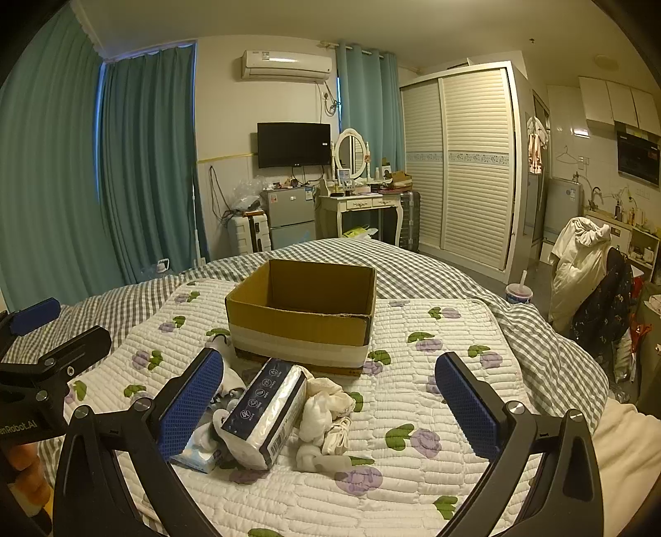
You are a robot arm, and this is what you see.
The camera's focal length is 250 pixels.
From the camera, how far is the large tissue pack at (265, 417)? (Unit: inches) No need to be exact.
8 inches
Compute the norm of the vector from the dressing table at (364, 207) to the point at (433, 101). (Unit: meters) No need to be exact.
1.48 meters
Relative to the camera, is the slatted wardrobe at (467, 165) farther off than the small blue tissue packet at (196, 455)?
yes
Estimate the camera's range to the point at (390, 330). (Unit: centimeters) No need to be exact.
47 centimeters
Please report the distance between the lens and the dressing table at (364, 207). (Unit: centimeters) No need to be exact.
230 centimeters
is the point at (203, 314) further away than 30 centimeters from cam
yes
